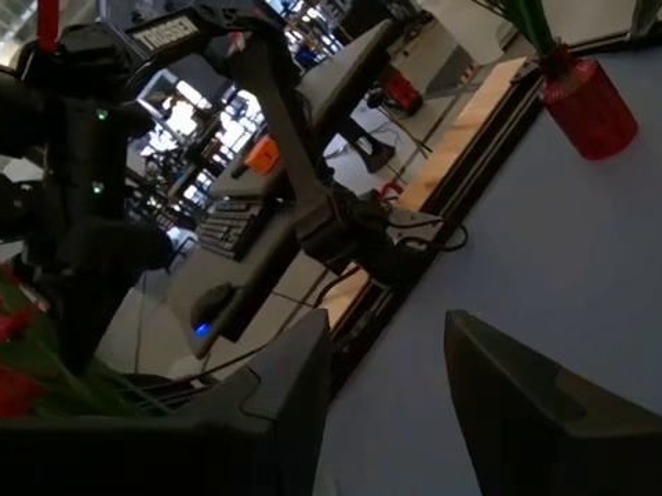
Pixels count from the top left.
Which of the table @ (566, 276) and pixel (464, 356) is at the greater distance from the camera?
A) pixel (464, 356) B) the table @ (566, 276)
B
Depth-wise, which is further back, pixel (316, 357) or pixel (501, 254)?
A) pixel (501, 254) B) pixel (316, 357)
A
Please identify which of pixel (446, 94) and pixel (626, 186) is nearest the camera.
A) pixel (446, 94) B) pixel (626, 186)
B
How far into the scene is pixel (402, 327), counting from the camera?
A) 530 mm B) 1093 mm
A
